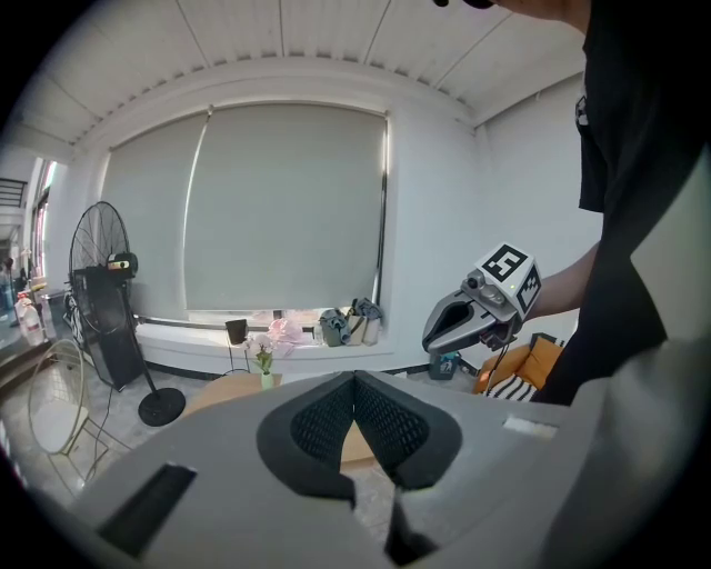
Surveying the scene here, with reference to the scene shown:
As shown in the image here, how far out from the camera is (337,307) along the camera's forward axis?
1.51m

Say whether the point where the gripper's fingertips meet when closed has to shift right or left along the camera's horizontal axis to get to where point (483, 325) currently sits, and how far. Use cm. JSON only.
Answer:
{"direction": "right", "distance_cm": 17.1}

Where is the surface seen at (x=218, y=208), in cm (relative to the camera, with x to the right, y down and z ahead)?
(-114.7, -65.6, 111.3)

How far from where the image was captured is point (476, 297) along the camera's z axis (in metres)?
0.23

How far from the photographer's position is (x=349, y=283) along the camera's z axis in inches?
59.10

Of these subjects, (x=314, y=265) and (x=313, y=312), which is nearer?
(x=314, y=265)

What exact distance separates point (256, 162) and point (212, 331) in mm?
1575

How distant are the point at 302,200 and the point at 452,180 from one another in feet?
4.57

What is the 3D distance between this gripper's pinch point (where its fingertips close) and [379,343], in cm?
134.4

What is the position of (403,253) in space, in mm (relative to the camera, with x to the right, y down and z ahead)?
(396, -255, 1290)

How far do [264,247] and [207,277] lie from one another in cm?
58.9

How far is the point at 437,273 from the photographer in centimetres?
137.7

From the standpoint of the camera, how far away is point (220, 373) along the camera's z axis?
1119 millimetres

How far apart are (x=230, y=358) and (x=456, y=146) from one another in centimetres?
288.7

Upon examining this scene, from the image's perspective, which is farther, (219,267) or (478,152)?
(478,152)

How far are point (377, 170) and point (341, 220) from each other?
2.004 feet

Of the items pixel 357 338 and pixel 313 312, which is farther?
pixel 313 312

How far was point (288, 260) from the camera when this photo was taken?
133.3cm

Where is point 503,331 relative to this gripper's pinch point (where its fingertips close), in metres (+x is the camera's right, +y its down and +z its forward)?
(0.227, 0.019, 0.096)

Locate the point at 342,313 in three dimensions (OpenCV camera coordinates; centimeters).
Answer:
(-9.2, 22.7, 133.2)

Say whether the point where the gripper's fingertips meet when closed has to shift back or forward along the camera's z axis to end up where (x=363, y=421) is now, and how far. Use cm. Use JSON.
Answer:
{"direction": "back", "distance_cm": 1.9}

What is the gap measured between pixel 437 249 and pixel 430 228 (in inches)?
7.52

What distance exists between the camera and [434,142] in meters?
1.21

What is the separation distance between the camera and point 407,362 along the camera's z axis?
1462 millimetres

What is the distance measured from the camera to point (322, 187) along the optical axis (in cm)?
130.4
